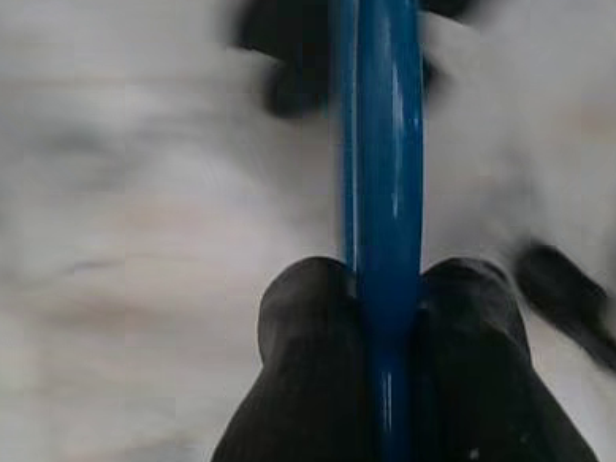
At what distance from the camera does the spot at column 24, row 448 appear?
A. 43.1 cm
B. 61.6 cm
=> B. 61.6 cm
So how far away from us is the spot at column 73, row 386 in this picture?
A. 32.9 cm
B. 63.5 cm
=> B. 63.5 cm
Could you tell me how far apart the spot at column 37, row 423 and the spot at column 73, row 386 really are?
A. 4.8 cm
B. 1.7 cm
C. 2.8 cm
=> A. 4.8 cm
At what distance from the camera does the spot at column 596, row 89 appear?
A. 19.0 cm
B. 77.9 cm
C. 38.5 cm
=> B. 77.9 cm
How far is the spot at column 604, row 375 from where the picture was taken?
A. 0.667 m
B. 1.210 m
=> A. 0.667 m
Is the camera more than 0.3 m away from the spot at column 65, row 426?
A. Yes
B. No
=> A. Yes
